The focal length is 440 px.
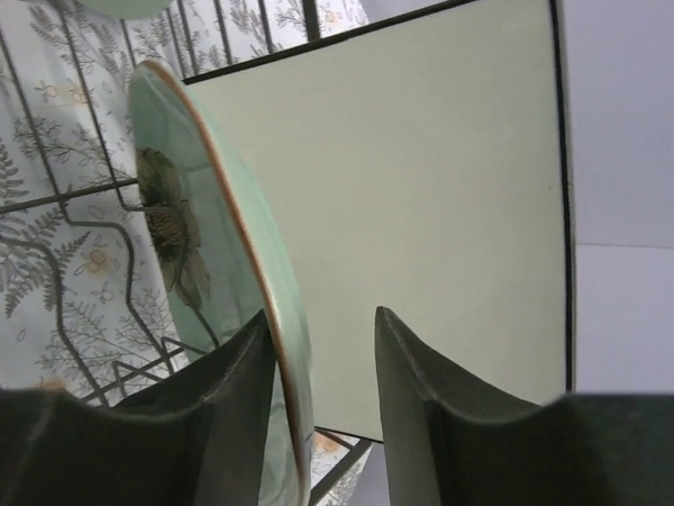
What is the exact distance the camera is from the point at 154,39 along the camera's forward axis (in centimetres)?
28.0

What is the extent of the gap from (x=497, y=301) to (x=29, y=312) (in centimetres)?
24.1

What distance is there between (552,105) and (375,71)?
0.07m

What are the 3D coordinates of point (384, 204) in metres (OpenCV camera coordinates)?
(0.022, -0.022, 0.204)

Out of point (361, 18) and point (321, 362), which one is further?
point (361, 18)

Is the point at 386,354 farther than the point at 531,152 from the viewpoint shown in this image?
No

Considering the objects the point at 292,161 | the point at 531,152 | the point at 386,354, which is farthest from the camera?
the point at 292,161

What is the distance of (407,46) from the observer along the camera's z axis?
0.18 meters

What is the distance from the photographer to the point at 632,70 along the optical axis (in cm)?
39.2

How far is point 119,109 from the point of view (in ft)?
0.87

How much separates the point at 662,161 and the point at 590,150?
2.58 inches

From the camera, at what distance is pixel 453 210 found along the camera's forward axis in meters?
0.19

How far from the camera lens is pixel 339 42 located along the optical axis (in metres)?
0.19

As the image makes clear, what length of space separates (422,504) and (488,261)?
131mm

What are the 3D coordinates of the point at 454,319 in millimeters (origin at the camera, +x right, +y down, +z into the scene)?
(54, 31, 202)

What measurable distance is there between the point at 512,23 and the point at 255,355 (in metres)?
0.14

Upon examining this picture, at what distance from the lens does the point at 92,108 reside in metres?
0.26

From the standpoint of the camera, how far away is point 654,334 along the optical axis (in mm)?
474

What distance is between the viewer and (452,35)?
16.5 cm

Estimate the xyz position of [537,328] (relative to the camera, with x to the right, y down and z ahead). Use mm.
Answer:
(84, 32, 186)

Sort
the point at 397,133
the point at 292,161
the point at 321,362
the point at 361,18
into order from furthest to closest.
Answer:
the point at 361,18 > the point at 321,362 > the point at 292,161 > the point at 397,133

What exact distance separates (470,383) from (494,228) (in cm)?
11.1

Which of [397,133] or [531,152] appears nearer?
[531,152]
